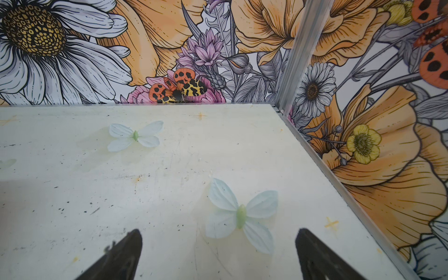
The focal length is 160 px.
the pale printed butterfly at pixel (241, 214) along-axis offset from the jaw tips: 3 inches.
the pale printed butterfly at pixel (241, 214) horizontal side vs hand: Right.
